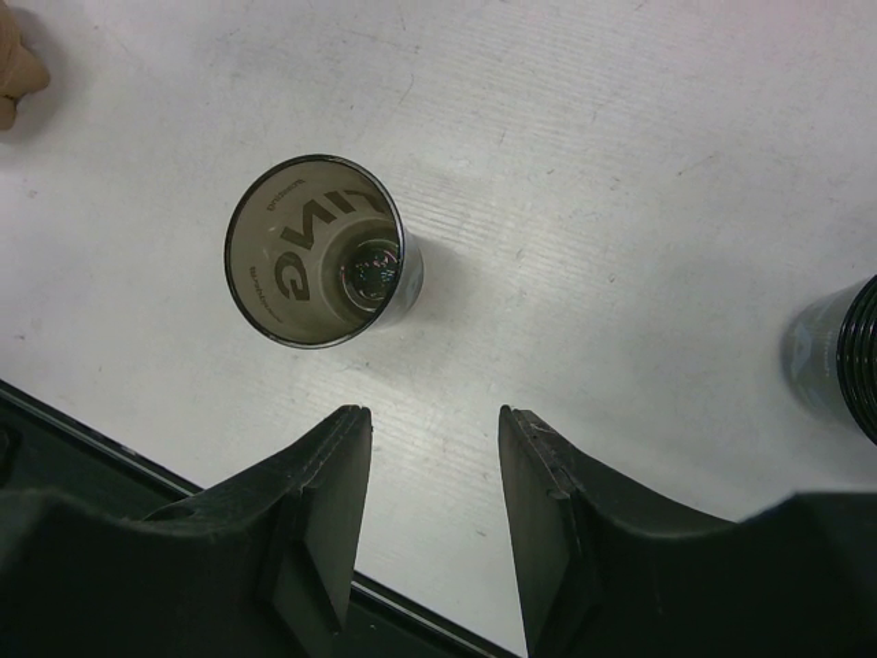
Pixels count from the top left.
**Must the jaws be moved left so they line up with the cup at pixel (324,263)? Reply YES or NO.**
YES

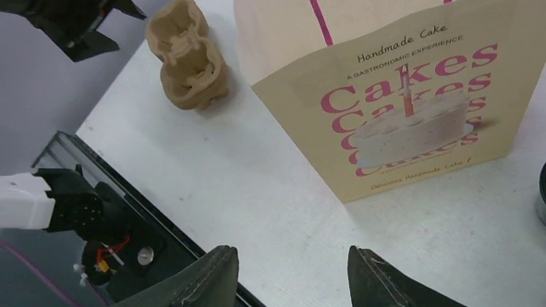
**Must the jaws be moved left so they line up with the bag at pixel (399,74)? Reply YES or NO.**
NO

